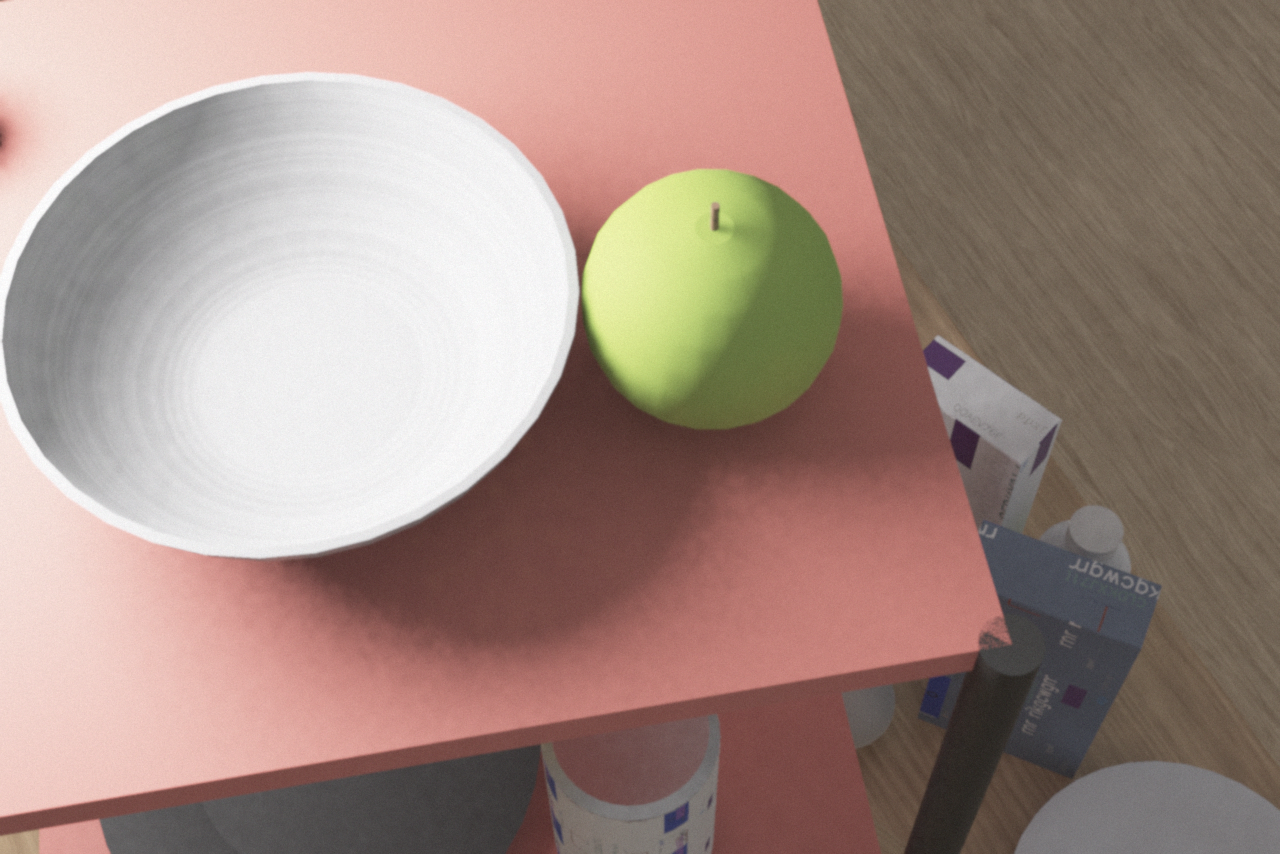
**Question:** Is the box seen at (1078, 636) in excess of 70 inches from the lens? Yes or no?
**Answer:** No.

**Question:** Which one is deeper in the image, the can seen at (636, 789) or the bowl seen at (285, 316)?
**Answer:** can

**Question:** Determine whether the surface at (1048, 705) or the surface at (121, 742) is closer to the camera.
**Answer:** surface at (121, 742)

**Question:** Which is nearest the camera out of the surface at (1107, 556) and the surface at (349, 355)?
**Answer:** surface at (349, 355)

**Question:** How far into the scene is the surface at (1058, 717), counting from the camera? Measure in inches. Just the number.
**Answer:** 41.9

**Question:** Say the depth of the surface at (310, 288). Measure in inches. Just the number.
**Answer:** 23.2

